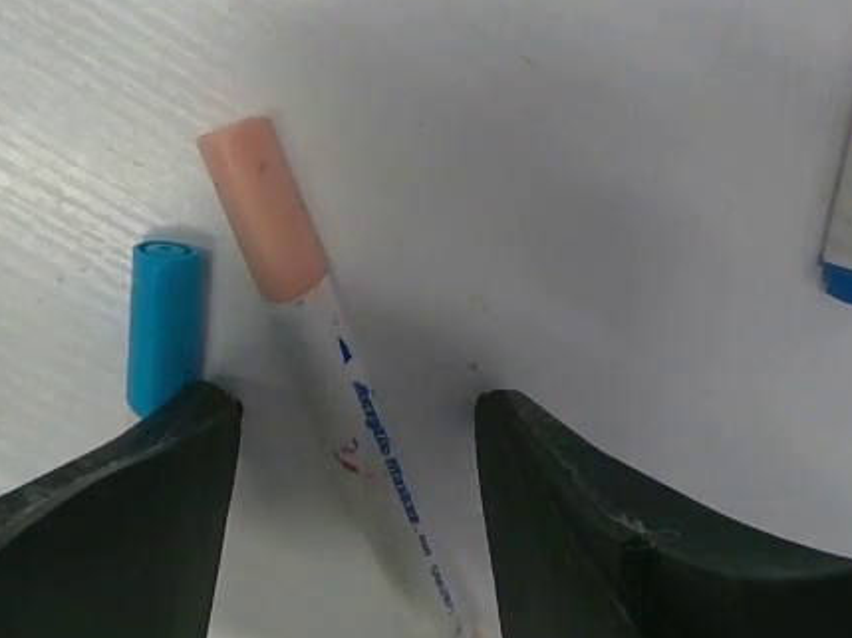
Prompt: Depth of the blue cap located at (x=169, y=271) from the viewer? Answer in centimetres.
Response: 13.6 centimetres

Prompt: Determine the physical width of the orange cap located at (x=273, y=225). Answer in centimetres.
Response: 1.3 centimetres

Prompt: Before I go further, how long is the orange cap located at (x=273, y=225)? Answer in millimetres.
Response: 31 millimetres

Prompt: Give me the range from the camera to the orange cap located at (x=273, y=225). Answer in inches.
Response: 5.2 inches

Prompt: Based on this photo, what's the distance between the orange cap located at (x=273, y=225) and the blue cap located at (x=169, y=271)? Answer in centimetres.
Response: 2.0 centimetres

